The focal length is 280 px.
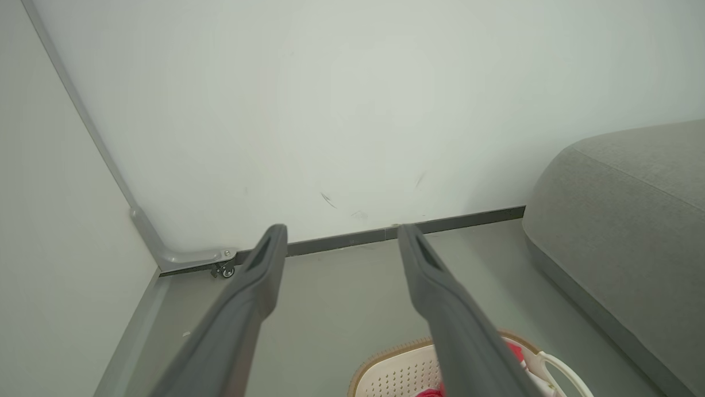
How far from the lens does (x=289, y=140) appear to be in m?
0.700

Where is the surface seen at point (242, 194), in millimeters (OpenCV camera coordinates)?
(-299, -10, 750)

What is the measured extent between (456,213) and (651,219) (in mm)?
490

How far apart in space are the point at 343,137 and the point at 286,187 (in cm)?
20.7

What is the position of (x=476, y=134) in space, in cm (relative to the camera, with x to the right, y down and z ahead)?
(33.1, -17.2, 75.6)

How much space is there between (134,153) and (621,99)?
1.285 meters

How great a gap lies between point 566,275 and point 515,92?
1.497ft

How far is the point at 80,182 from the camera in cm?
55.4

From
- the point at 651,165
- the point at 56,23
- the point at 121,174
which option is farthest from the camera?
the point at 121,174

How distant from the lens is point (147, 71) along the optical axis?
1.940ft

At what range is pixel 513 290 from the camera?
0.687 meters

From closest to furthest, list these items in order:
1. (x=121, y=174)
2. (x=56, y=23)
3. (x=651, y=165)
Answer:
1. (x=651, y=165)
2. (x=56, y=23)
3. (x=121, y=174)

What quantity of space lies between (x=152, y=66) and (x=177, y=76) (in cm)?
5.3

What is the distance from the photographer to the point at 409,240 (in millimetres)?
93

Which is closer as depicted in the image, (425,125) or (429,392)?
(429,392)

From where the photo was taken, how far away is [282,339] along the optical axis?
61.8 centimetres

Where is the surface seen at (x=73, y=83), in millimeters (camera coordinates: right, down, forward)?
(-607, -251, 575)

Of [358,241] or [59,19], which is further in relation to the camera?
[358,241]

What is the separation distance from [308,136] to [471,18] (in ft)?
1.471

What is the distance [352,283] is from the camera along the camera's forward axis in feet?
2.459

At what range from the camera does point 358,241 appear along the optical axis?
0.881 meters

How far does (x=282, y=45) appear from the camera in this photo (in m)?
0.603

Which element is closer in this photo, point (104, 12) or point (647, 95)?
point (104, 12)
